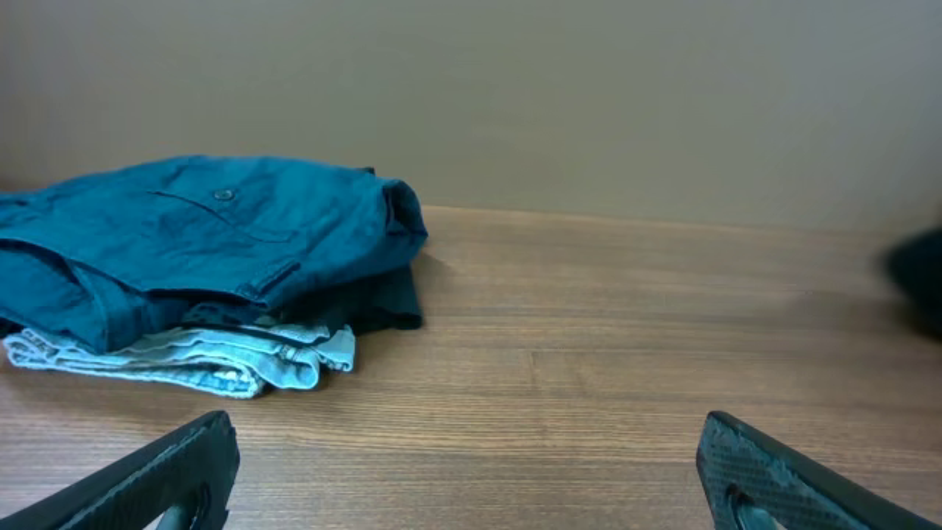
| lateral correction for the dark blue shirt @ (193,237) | Left. |
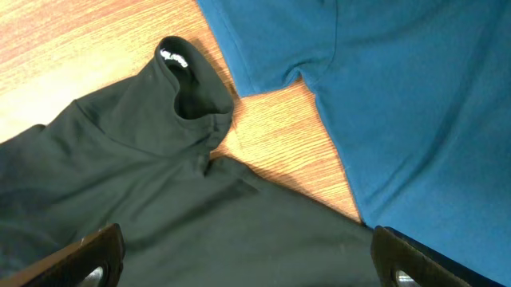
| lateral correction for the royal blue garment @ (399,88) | Right. |
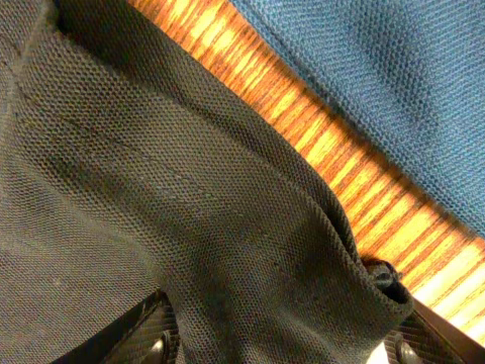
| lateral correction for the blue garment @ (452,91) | Right. |
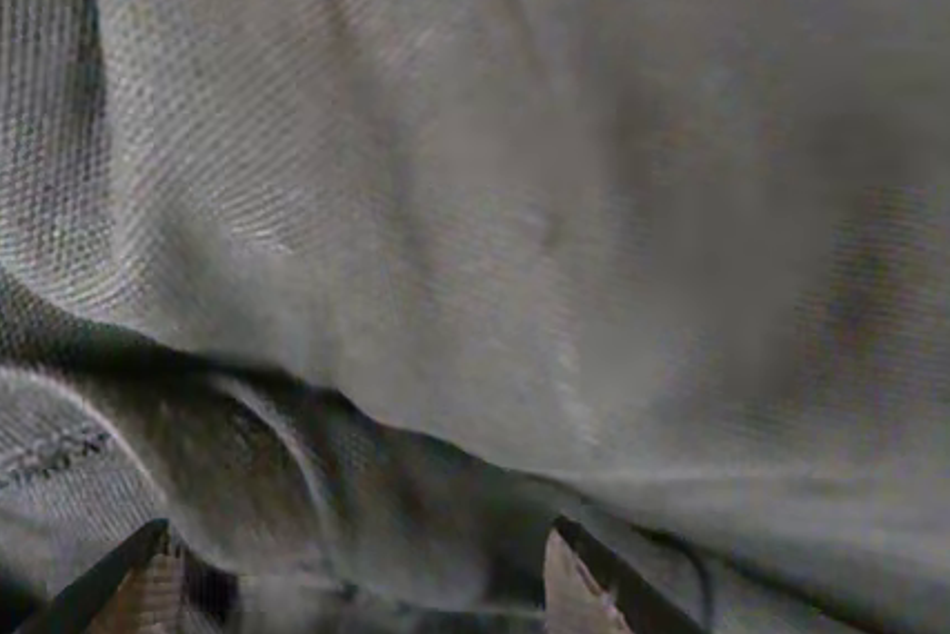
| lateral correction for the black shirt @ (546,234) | Right. |
